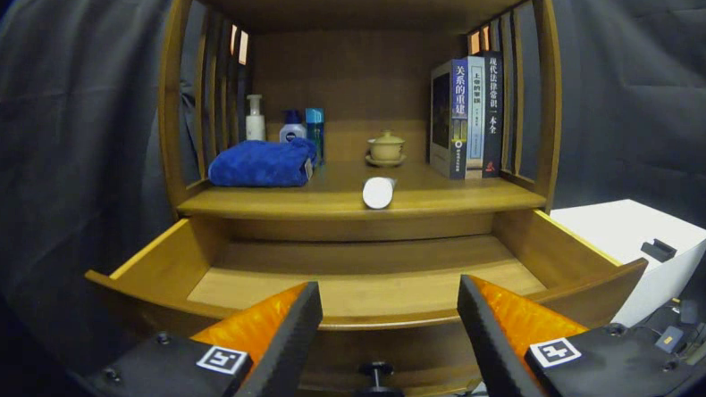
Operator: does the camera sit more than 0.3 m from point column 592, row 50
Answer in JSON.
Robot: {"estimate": true}
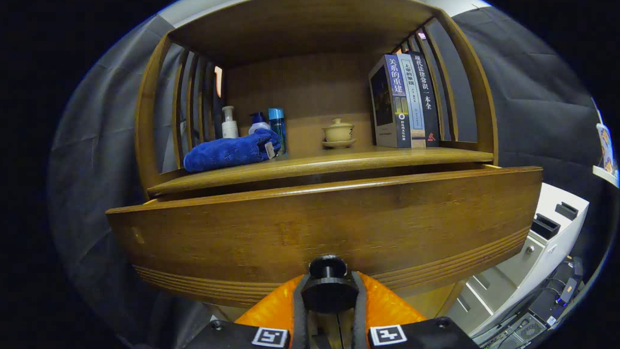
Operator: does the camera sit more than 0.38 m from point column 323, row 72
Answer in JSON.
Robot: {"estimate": true}
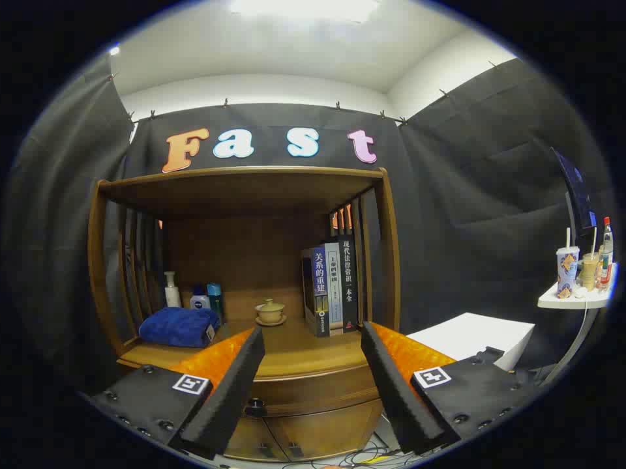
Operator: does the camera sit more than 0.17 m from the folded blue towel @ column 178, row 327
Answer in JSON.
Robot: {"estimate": true}
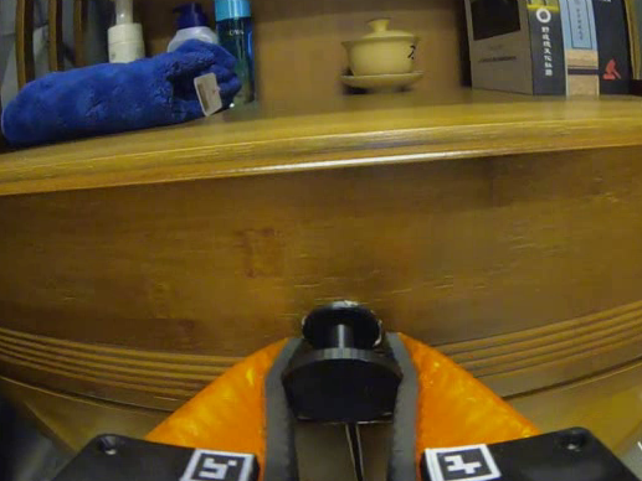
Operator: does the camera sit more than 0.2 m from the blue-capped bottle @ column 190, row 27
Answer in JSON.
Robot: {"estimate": true}
